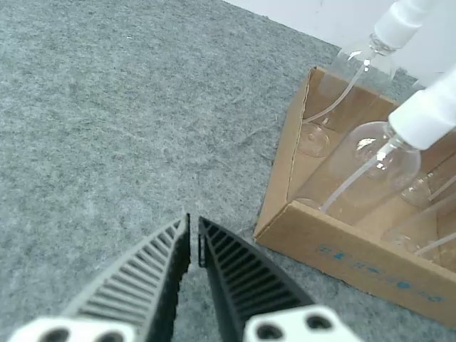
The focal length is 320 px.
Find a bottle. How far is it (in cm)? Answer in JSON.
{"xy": [363, 64], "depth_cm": 22.8}
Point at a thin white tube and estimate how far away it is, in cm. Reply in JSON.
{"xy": [388, 146], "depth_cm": 16.1}
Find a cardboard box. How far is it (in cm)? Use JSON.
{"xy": [352, 254], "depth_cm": 19.4}
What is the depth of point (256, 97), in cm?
31.6
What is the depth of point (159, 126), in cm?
25.9
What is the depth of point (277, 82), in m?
0.342
